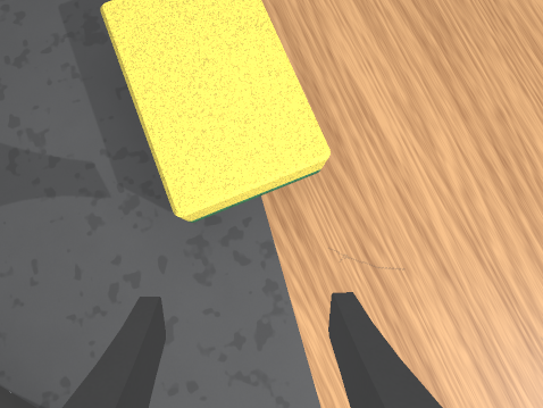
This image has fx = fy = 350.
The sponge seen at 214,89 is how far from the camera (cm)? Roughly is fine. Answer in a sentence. That's 16 centimeters.
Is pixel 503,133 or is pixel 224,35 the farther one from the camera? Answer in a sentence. It's pixel 503,133.
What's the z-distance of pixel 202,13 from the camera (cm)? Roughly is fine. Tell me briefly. About 16 centimeters from the camera.
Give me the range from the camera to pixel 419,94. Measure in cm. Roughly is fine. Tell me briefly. 19 centimeters or so.
